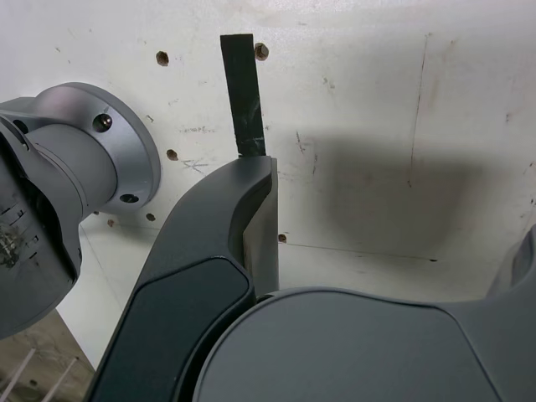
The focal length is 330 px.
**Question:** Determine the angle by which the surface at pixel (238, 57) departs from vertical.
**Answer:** 90°

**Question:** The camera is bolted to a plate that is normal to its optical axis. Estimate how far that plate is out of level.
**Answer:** 37°

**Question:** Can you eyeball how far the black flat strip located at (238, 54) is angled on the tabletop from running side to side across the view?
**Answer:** 84°

